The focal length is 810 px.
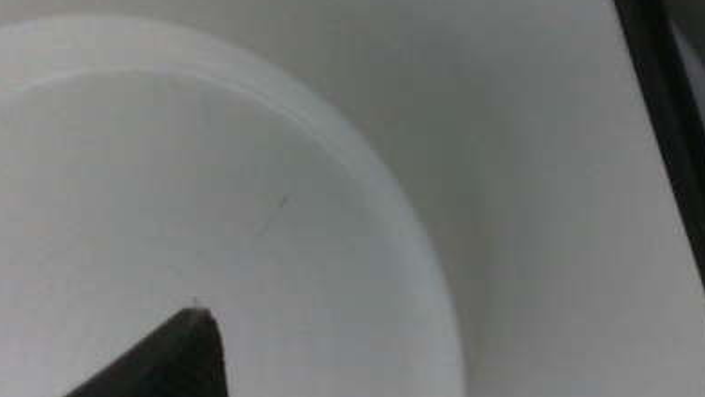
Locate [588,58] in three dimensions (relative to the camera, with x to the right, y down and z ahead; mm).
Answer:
(61, -36, 204)

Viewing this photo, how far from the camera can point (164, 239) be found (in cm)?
23.0

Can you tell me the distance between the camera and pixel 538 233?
21.1 cm

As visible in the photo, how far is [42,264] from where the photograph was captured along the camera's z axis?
9.40 inches

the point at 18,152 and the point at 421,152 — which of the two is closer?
the point at 421,152

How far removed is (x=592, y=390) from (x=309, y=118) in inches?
4.07

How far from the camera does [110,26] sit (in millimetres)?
224

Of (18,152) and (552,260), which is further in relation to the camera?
(18,152)

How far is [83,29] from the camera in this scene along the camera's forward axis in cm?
22.5

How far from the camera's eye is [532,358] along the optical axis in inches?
8.45

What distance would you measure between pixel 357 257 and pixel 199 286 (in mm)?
45

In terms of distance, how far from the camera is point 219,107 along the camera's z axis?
223 mm

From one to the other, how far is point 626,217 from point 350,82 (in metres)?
0.080

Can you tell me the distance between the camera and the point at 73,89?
0.756 feet

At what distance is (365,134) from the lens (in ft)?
0.706

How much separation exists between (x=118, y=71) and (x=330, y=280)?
0.081 meters

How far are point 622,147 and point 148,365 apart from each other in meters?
0.144

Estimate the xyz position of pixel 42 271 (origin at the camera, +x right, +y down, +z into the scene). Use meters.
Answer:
(-0.086, 0.020, 0.239)

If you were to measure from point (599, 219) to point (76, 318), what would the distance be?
146 millimetres

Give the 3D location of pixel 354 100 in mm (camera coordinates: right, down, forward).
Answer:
(0, -26, 215)
